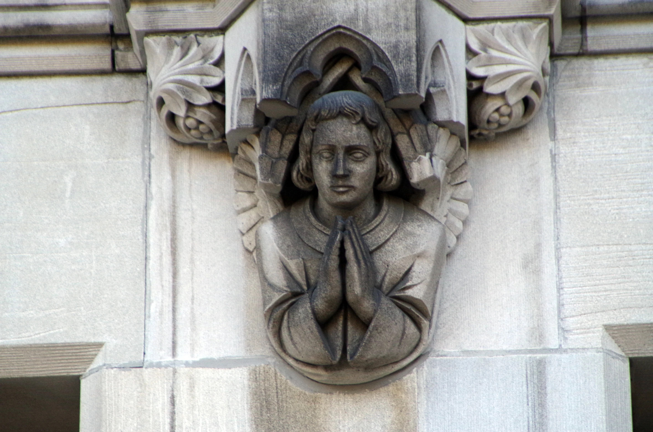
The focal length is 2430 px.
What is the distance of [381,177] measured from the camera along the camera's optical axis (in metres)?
7.66

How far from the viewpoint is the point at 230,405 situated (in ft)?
24.7

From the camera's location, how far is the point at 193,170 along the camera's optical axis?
8.16m

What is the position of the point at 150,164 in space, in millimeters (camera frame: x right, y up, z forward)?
(-594, 173, 8187)

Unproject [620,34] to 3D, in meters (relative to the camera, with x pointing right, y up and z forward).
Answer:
(0.99, 0.61, 8.20)

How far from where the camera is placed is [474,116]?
798 cm

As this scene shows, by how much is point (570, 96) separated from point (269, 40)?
1.18 m

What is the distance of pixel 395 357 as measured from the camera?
7.42 m

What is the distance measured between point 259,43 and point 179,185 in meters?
0.73

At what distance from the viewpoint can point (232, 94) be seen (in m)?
7.82

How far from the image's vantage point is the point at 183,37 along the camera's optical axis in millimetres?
8109

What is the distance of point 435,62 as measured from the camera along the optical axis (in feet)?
25.3

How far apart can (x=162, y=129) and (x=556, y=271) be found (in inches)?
57.4

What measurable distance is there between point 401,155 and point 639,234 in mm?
822

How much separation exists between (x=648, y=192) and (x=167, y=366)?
1.67 meters

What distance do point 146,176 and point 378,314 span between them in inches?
48.2

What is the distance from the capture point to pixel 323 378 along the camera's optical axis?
7500 mm

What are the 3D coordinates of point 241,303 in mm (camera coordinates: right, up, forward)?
(-277, -285, 7887)
